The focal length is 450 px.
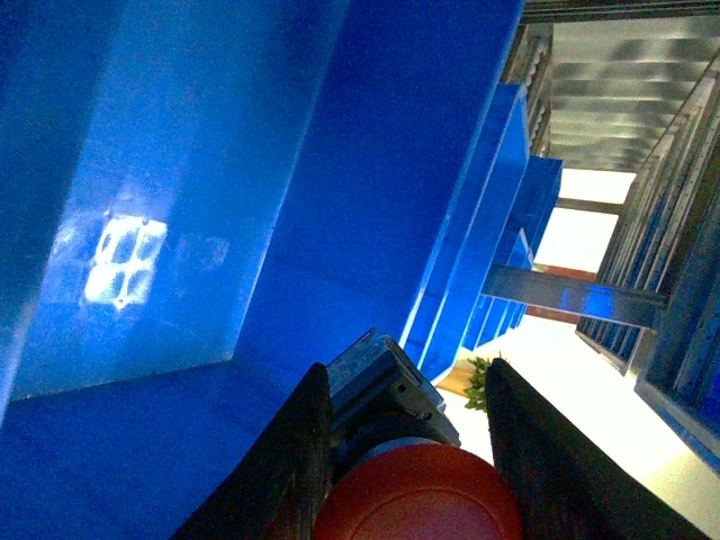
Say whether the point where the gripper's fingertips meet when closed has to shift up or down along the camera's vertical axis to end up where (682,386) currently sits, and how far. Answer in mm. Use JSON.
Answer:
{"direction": "down", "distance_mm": 151}

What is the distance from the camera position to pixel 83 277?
0.270 meters

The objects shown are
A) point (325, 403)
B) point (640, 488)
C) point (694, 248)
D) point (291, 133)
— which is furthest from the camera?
point (694, 248)

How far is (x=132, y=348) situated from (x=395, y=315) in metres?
0.198

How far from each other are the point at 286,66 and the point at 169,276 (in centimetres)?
19.7

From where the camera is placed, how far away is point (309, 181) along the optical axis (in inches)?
15.94

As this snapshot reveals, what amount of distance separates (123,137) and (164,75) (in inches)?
1.92

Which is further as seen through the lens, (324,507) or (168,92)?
(168,92)

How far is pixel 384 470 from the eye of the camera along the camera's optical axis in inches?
2.91

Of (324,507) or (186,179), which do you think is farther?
(186,179)

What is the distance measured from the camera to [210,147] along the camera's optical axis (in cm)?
32.5

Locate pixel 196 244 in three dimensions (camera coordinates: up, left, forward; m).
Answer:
(0.025, 0.123, 0.338)

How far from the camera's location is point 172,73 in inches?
11.13

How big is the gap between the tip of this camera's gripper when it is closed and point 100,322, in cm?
25.6

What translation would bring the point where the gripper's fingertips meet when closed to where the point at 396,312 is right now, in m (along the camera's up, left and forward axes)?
(-0.007, -0.022, 0.267)

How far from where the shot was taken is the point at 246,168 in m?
0.363

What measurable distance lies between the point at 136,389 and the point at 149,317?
0.051m

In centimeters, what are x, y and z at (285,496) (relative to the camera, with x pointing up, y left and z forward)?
(-3.2, 1.1, 6.5)

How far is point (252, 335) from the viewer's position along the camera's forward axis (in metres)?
0.410

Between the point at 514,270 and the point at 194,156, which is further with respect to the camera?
the point at 514,270

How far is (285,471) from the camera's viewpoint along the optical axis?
0.223 feet

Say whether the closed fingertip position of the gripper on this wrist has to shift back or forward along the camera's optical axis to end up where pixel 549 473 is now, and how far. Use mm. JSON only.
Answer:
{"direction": "back", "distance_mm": 32}

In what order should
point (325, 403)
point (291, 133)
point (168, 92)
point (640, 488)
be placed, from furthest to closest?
point (291, 133) > point (168, 92) > point (325, 403) > point (640, 488)

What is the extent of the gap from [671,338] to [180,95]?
0.826 m

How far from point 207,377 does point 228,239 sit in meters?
0.114

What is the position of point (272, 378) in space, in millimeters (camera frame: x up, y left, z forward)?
(-90, 77, 401)

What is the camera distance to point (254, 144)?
364mm
